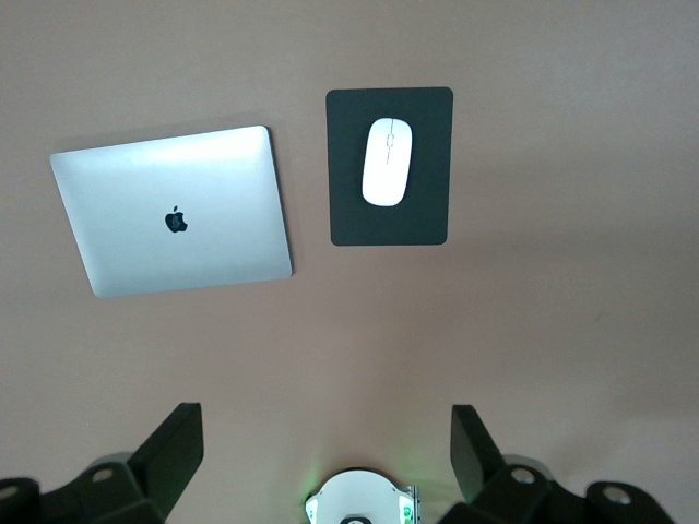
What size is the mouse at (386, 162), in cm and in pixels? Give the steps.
Actual size ≈ 11.1 cm
Endpoints: (381, 205), (392, 118)
Apparent size = √((392 − 381)² + (205 − 118)²) = 88 px
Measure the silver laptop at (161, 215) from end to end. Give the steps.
Actual size ≈ 30.5 cm
Endpoints: (72, 228), (279, 200)
Apparent size = √((279 − 72)² + (228 − 200)²) = 209 px
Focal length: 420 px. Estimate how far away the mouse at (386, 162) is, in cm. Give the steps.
Depth = focal length × actual size / apparent size = 420 × 11.1 / 88 = 53.0 cm
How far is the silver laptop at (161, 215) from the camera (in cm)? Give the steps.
Depth = focal length × actual size / apparent size = 420 × 30.5 / 209 = 61.3 cm
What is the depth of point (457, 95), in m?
0.54
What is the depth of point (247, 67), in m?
0.54
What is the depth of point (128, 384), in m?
0.69
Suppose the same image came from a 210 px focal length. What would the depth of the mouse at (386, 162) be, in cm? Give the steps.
Depth = focal length × actual size / apparent size = 210 × 11.1 / 88 = 26.5 cm
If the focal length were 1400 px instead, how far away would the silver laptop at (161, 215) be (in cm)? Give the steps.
Depth = focal length × actual size / apparent size = 1400 × 30.5 / 209 = 204.3 cm
